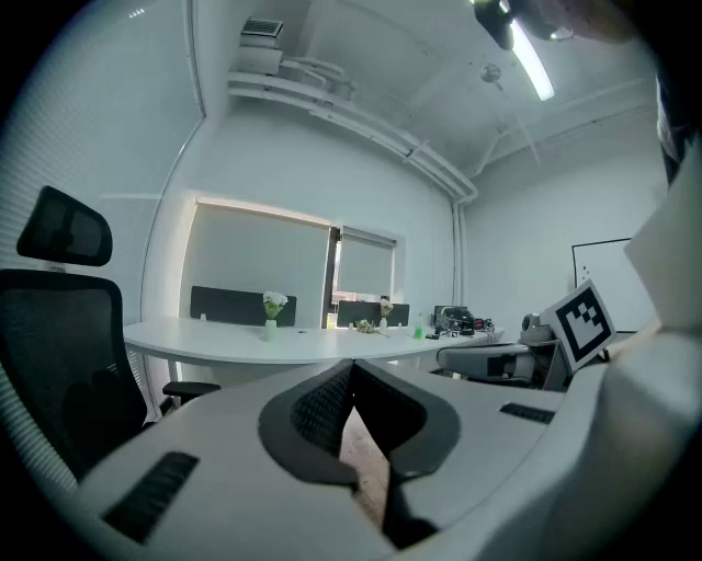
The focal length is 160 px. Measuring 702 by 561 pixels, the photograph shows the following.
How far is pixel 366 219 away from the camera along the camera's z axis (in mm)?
1592

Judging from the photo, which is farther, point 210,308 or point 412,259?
point 412,259

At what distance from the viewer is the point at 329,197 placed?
4.723 ft

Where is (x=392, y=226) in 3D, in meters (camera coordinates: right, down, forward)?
(0.449, -0.581, 1.723)

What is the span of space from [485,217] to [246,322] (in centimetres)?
321.5

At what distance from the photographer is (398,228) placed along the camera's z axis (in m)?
1.760

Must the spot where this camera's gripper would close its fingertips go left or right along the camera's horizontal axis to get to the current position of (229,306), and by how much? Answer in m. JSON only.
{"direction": "left", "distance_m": 0.872}

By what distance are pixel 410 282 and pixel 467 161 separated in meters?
2.303

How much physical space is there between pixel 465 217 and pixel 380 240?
172.5 centimetres

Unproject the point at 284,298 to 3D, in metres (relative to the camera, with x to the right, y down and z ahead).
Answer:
(-0.377, 0.109, 0.903)

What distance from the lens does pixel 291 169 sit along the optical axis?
129.5 cm

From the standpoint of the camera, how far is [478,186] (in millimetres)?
2089

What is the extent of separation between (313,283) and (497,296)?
2.365 m

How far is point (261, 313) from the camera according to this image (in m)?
1.111

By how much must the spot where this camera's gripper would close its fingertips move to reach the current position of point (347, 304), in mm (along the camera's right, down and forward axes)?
(-38, 151, 1250)

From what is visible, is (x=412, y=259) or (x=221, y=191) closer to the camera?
(x=221, y=191)

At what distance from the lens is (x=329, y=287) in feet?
5.292

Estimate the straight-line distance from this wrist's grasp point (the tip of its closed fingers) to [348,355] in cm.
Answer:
74.5

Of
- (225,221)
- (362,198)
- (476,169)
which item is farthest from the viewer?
(476,169)

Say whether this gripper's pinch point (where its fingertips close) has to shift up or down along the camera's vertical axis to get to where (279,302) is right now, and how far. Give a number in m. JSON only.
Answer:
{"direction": "down", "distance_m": 0.073}

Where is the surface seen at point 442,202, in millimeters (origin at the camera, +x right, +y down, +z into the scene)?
(1395, -1181, 2196)

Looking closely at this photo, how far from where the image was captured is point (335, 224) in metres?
1.568

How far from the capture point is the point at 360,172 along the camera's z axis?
1.605 metres

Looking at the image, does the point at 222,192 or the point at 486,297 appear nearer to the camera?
the point at 222,192

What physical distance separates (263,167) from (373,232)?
124.0 cm

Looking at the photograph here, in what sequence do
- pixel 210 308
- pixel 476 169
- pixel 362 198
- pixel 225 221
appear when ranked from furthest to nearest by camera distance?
pixel 476 169 > pixel 362 198 > pixel 225 221 > pixel 210 308

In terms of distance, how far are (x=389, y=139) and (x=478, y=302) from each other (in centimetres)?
239.6
